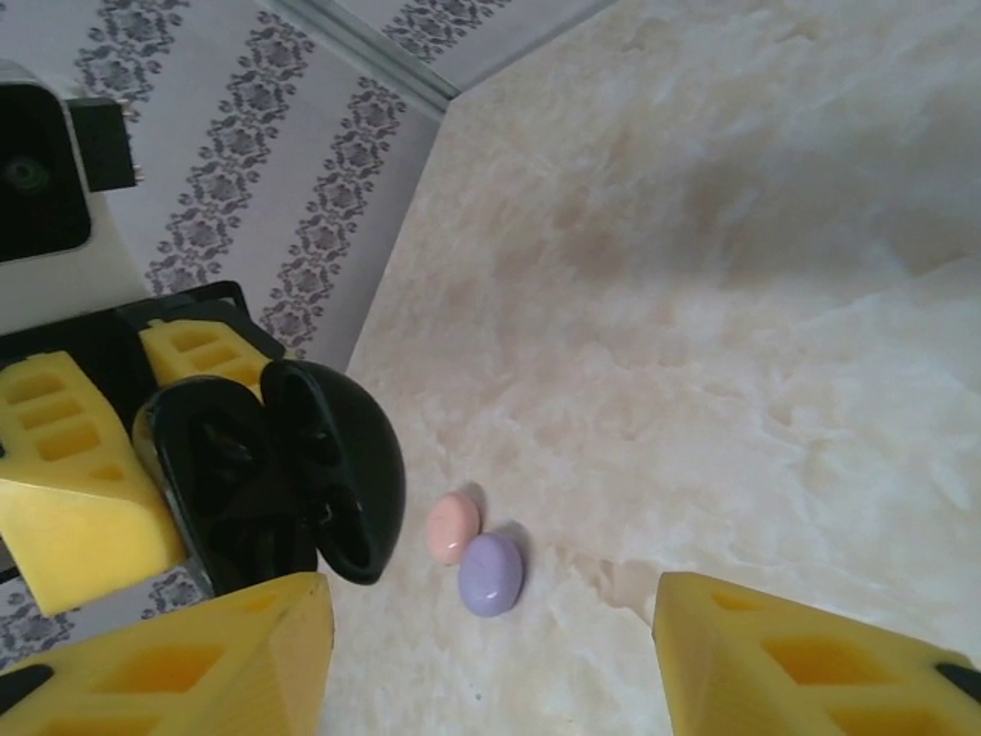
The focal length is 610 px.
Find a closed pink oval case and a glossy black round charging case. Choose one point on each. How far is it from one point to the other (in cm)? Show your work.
Closed pink oval case: pixel (451, 526), depth ≈ 40.5 cm
Glossy black round charging case: pixel (276, 468), depth ≈ 11.7 cm
Offset in the image plane ≈ 8.5 cm
Depth offset = 40.5 - 11.7 = 28.8 cm
Total distance = √(offset in the image plane² + depth offset²) = √(8.5² + 28.8²) = 30.0 cm
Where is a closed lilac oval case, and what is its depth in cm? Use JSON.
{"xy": [491, 574], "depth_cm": 35.2}
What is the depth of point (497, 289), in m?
0.505
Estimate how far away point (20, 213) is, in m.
0.146
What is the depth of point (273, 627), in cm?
7.3
